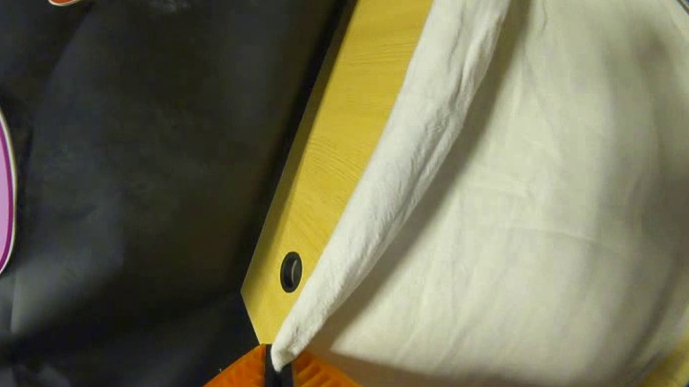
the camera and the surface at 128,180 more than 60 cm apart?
Nope
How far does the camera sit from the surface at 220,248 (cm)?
Approximately 40.3 cm
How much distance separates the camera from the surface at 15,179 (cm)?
Approximately 18.8 cm
